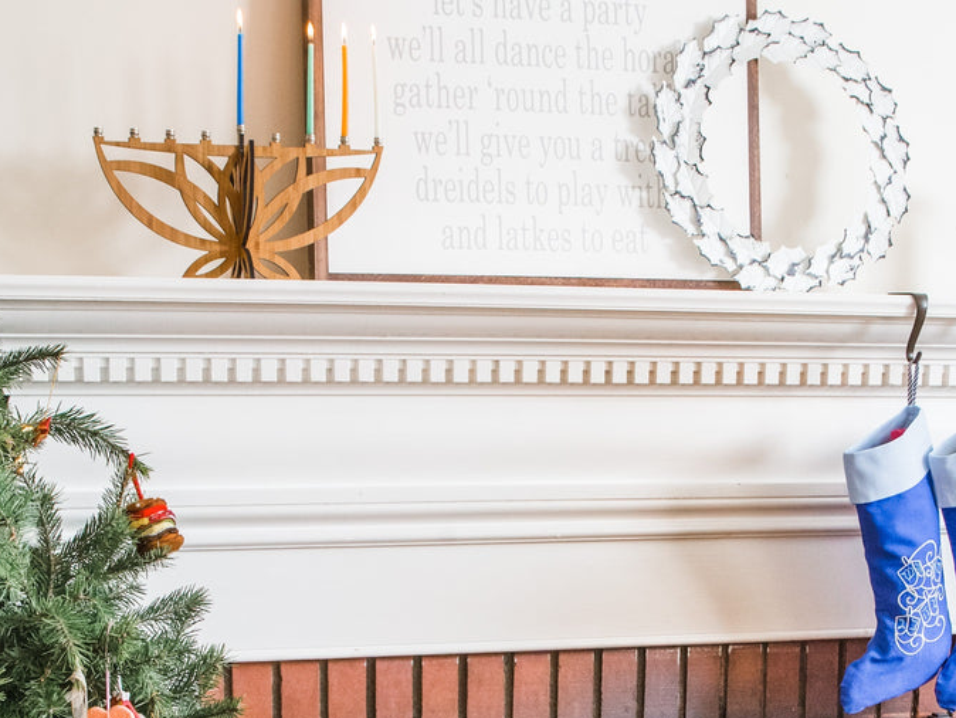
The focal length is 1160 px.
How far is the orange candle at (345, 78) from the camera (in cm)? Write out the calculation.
Opposite edges: (345, 26), (344, 146)
True span ≈ 13.6 cm
Apparent span = sqrt((345 - 344)^2 + (146 - 26)^2) = 120 px
Depth = focal length * true span / apparent span = 1160 * 13.6 / 120 = 131.5 cm
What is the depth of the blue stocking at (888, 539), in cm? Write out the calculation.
Opposite edges: (903, 407), (897, 696)
True span ≈ 33.6 cm
Apparent span = sqrt((903 - 897)^2 + (696 - 407)^2) = 289 px
Depth = focal length * true span / apparent span = 1160 * 33.6 / 289 = 134.9 cm
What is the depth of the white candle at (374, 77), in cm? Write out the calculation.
Opposite edges: (373, 25), (376, 145)
True span ≈ 14.7 cm
Apparent span = sqrt((376 - 373)^2 + (145 - 25)^2) = 120 px
Depth = focal length * true span / apparent span = 1160 * 14.7 / 120 = 142.1 cm
